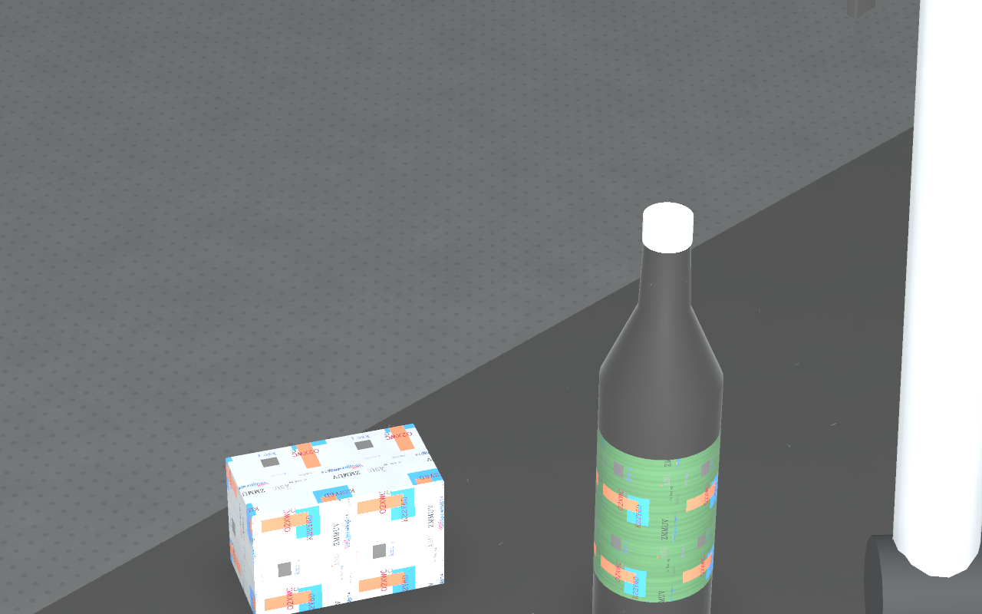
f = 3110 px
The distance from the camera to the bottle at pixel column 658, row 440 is 188 cm.
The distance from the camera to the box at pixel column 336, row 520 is 197 cm.
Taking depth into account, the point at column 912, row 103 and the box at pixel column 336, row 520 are 227 cm apart.
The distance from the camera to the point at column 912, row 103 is 411 cm.
